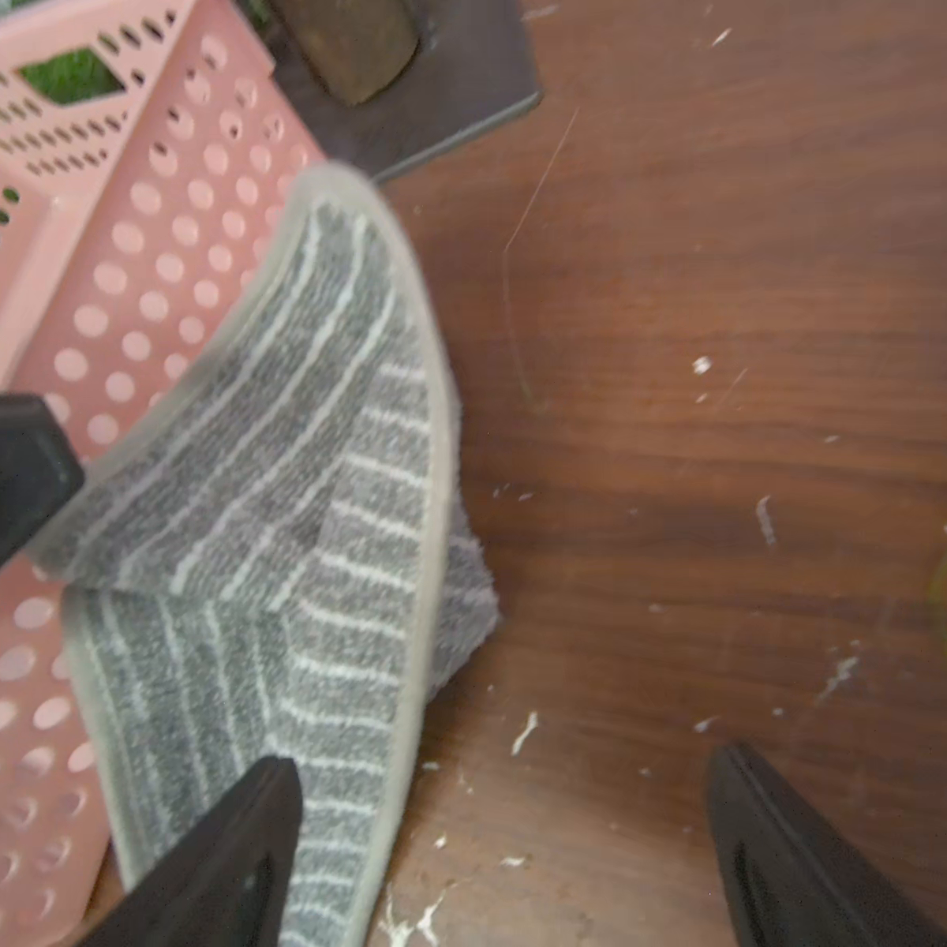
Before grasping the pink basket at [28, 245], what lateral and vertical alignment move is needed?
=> Left 29.9cm and up 5.9cm
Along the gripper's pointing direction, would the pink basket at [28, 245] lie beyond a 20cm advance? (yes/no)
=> Yes
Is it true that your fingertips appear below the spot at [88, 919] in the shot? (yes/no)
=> No
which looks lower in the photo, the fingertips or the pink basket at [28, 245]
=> The fingertips
